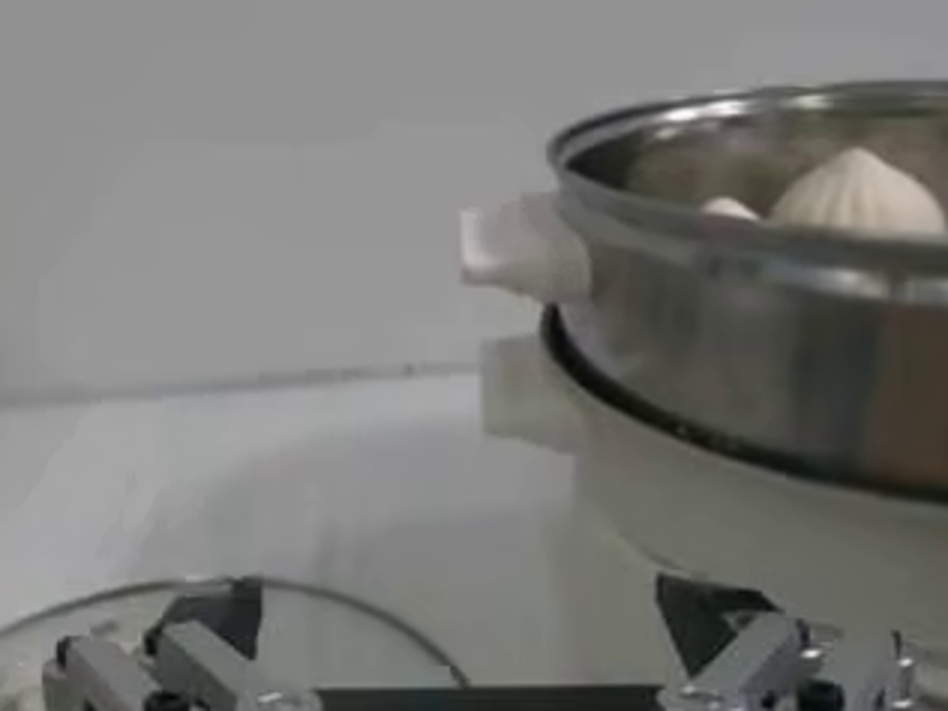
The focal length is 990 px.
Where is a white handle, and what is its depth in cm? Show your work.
Position in the image: (526, 253)
Endpoints: (460, 249), (586, 249)
Span in pixels = 586 − 460 = 126 px
Physical span ≈ 4.6 cm
Distance = focal length × physical span ÷ span in pixels = 990 × 4.6 ÷ 126 = 36.1 cm
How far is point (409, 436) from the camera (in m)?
0.650
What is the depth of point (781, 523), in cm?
29.5
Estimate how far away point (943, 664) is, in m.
0.290
